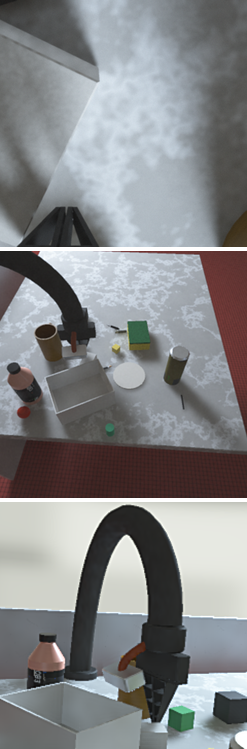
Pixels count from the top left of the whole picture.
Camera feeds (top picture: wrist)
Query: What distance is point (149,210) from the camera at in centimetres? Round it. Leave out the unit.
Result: 11
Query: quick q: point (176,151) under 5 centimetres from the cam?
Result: No
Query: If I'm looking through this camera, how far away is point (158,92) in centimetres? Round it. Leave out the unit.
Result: 9
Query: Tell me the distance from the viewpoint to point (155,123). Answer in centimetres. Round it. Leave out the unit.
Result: 10
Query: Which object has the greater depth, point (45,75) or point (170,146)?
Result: point (170,146)
